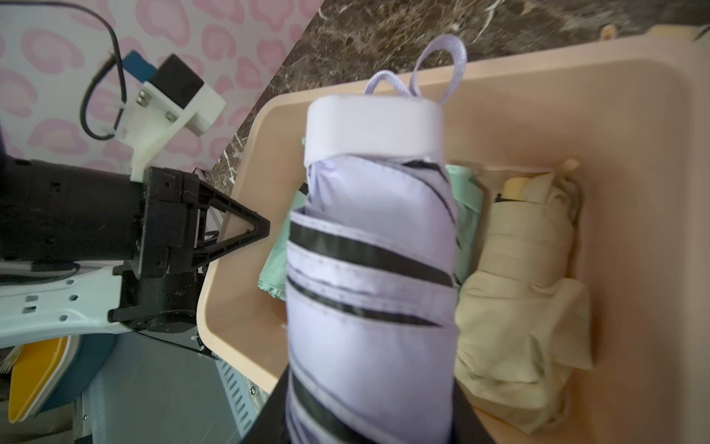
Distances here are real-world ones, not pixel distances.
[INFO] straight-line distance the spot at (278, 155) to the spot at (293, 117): 3.6 cm
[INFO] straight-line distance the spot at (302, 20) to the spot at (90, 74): 37.2 cm
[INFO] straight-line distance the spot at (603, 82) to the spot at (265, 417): 21.3 cm
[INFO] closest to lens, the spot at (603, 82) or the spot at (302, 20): the spot at (603, 82)
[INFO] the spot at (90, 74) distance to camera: 38.9 cm
